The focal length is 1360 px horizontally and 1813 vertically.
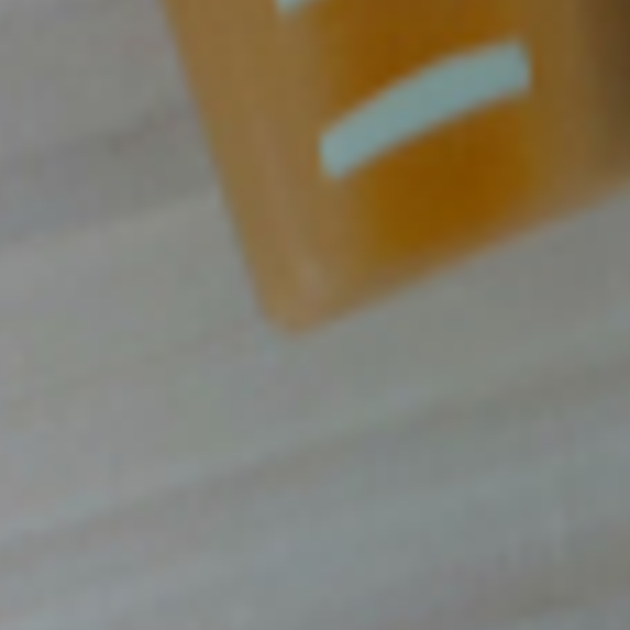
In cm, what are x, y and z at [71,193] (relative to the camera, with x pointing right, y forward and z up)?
(-2.8, 16.1, 1.1)

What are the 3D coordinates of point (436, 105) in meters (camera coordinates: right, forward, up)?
(0.012, 0.131, 0.015)

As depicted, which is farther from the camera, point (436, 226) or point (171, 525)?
point (171, 525)

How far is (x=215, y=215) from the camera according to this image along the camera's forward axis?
16.4cm

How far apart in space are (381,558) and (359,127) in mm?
79

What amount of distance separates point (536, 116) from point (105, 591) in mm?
92

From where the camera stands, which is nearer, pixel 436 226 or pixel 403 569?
pixel 436 226

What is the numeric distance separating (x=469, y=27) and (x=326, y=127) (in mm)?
15

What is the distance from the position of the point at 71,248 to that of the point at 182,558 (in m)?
0.044

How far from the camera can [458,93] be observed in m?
0.131

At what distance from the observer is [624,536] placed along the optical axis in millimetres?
202

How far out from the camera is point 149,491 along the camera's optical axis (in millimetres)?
186

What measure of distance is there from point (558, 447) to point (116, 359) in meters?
0.062

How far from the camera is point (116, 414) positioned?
17.9 cm

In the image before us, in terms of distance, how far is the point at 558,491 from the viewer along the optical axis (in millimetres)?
196

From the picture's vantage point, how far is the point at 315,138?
132 millimetres

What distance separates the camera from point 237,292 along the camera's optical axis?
17.1 centimetres

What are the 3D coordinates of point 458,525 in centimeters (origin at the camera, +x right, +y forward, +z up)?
(2.1, 19.7, -2.3)

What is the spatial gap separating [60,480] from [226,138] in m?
0.062

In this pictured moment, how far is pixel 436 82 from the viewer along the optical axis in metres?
0.130
